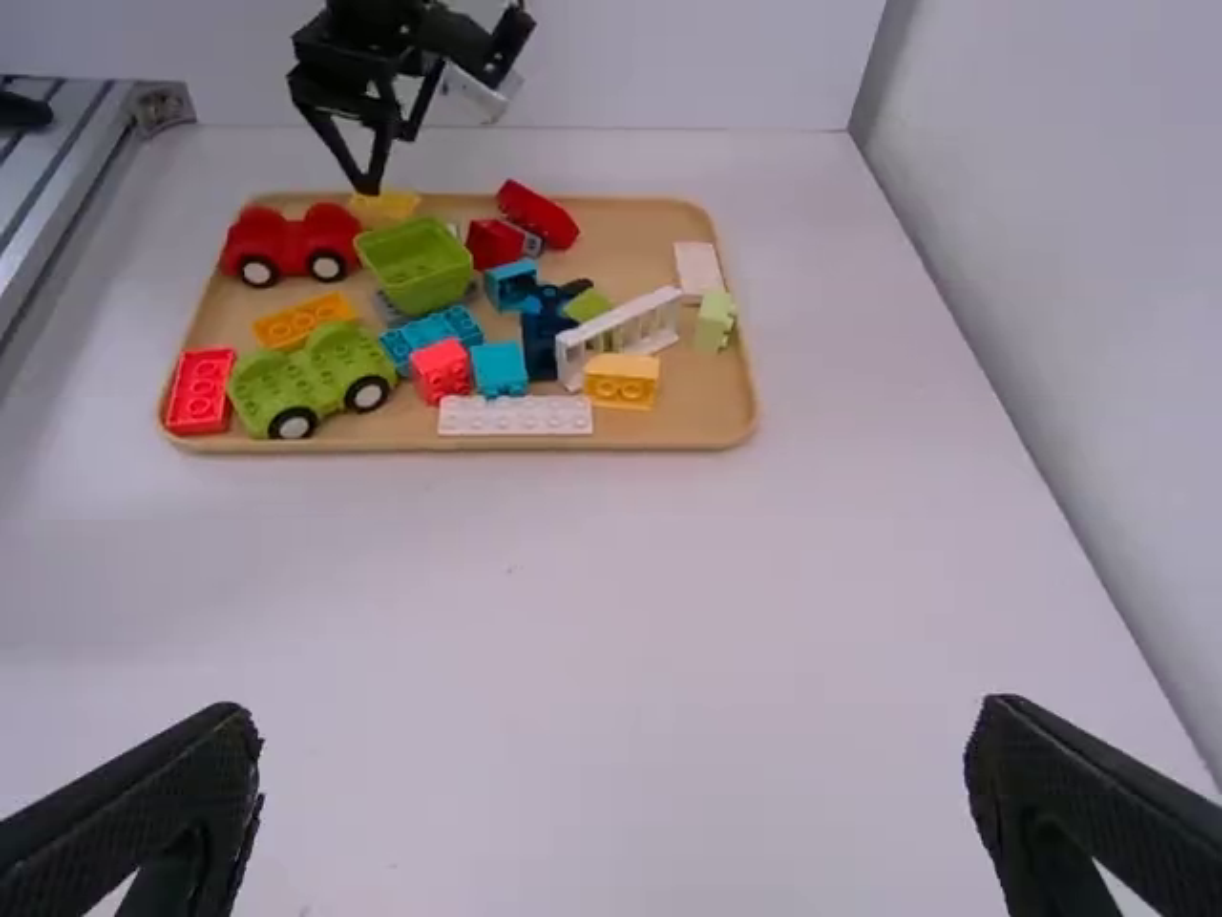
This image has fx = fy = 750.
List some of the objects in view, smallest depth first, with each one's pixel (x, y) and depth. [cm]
1. red toy brick: [197, 402]; 45.9 cm
2. orange toy brick: [440, 369]; 46.6 cm
3. white toy brick: [459, 415]; 46.8 cm
4. green toy car: [342, 365]; 47.0 cm
5. blue toy brick: [499, 369]; 47.5 cm
6. yellow toy brick: [623, 381]; 48.3 cm
7. yellow toy brick: [287, 329]; 48.9 cm
8. blue toy brick: [539, 333]; 49.2 cm
9. blue toy brick: [459, 318]; 50.6 cm
10. light green toy brick: [589, 304]; 51.3 cm
11. light green toy brick: [716, 316]; 51.7 cm
12. white toy brick: [646, 325]; 52.5 cm
13. red toy car: [262, 247]; 52.9 cm
14. blue toy brick: [510, 287]; 53.1 cm
15. red toy brick: [491, 243]; 55.8 cm
16. white toy brick: [697, 264]; 58.1 cm
17. red toy brick: [524, 207]; 58.1 cm
18. wooden tray: [625, 245]; 60.7 cm

